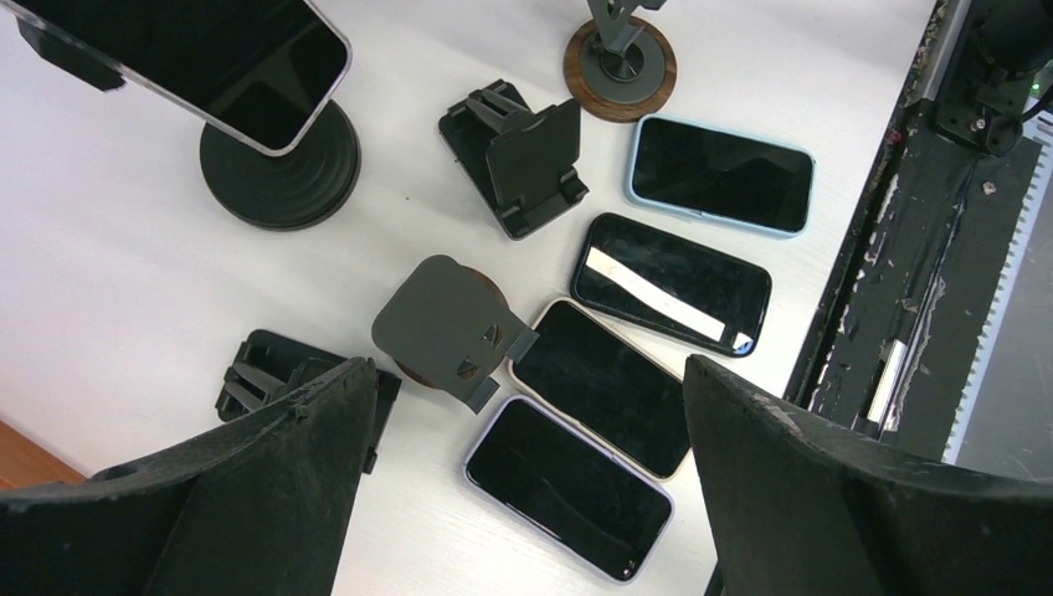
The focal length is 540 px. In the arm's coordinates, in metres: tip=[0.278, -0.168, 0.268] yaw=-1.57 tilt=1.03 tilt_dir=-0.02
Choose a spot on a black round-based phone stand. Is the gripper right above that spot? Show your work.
Black round-based phone stand: at (283, 191)
Going straight down, the gripper lands at: (518, 374)
Error right in the picture ≈ -0.172 m
Error up in the picture ≈ 0.133 m
Picture right, in the arm's axes = (cos(yaw), sin(yaw)) = (cos(-1.57), sin(-1.57)) = (0.001, -1.000)
Picture up, in the arm's axes = (-sin(yaw), cos(yaw)) = (1.000, 0.001)
Move = error right × picture right + error up × picture up = -0.172 × (0.001, -1.000) + 0.133 × (1.000, 0.001) = (0.133, 0.172) m
New position = tip + move = (0.278, -0.168) + (0.133, 0.172) = (0.411, 0.004) m
Length of the move = √(0.133² + 0.172²) = 0.217 m
Lined up (within 0.02 m)? 0.217 ≥ 0.02, so no
